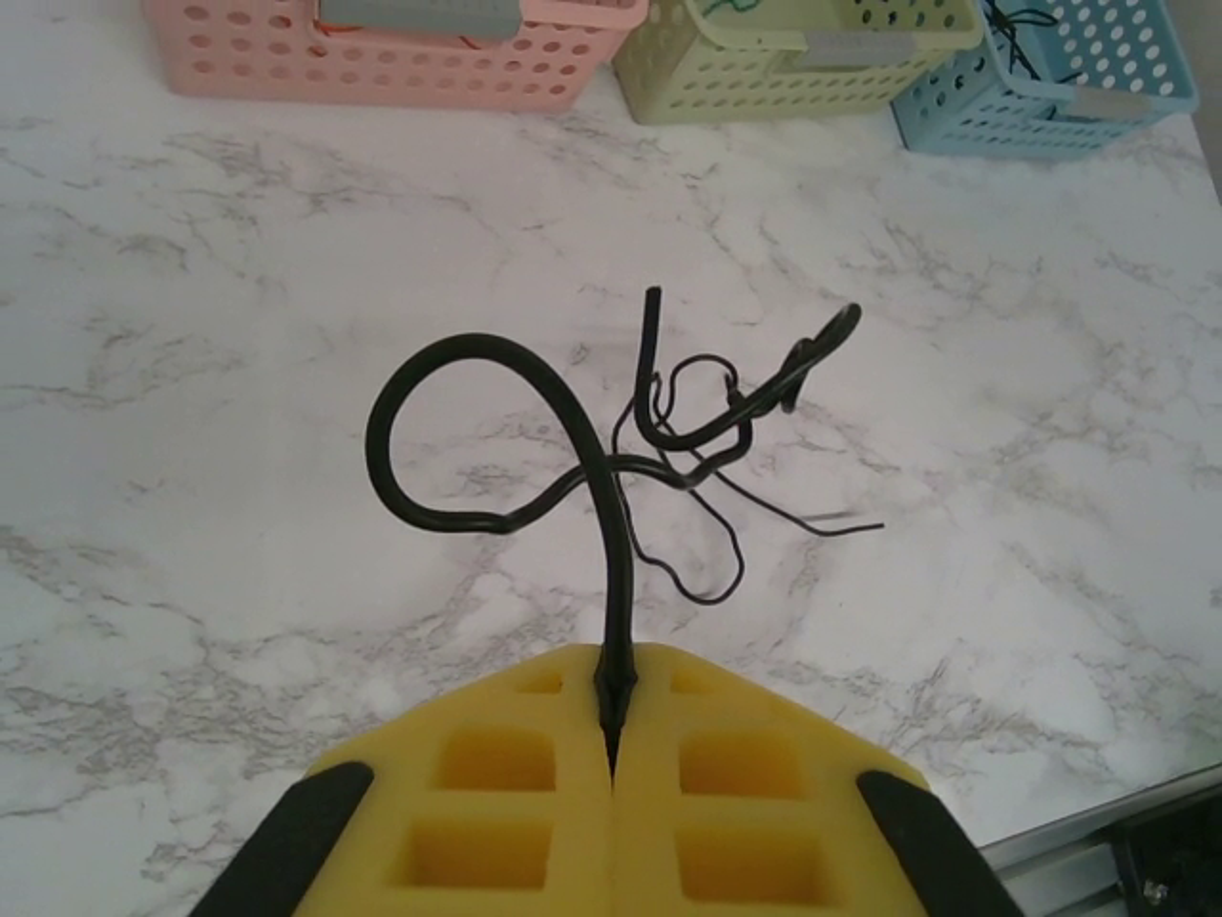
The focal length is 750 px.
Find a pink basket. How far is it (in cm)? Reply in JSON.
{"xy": [239, 48], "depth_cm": 30.1}
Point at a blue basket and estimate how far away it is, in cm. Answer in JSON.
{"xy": [1110, 62], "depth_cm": 55.9}
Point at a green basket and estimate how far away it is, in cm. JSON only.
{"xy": [707, 62], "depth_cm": 37.1}
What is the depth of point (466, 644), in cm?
31.7
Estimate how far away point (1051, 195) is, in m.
0.56
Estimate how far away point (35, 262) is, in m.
0.29
